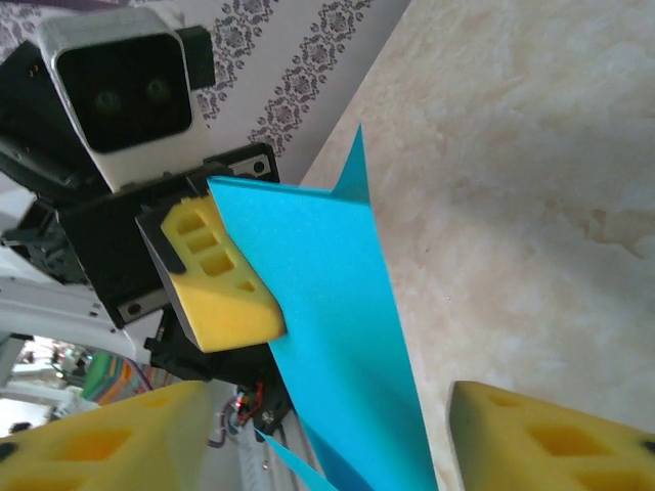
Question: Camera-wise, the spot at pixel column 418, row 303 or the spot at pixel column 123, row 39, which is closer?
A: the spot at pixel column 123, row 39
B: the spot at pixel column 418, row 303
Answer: A

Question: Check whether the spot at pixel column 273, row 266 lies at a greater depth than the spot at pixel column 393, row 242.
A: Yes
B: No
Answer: B

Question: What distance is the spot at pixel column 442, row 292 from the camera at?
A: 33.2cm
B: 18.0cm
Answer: A

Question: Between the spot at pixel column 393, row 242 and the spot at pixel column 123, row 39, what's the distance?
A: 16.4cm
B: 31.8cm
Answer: B

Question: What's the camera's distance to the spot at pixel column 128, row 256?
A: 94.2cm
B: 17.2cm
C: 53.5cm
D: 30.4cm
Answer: B

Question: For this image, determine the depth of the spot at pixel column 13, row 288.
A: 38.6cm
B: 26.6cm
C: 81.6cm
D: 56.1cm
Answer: A

